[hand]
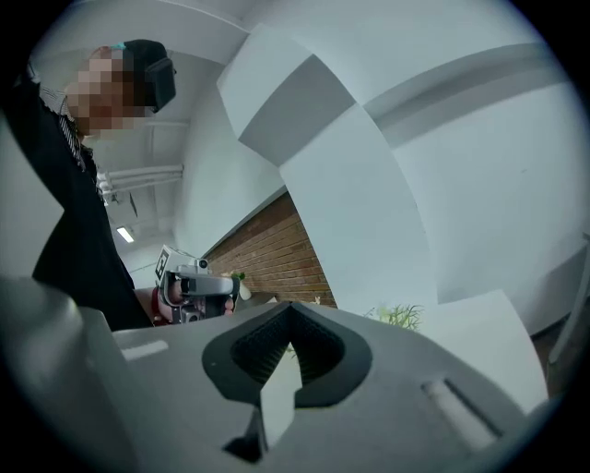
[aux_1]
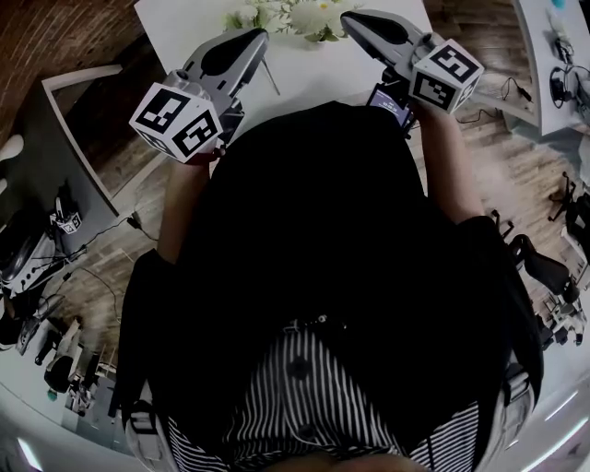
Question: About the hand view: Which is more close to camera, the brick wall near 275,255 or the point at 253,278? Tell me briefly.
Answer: The brick wall near 275,255, it seems.

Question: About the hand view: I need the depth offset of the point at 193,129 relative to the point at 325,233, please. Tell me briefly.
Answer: By about 73.4 centimetres.

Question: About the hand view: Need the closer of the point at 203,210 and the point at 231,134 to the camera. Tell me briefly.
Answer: It's the point at 231,134.

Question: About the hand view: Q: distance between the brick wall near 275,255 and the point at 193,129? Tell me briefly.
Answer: Close to 183.5 centimetres.

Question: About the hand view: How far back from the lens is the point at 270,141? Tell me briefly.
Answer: I'd estimate 49.4 centimetres.

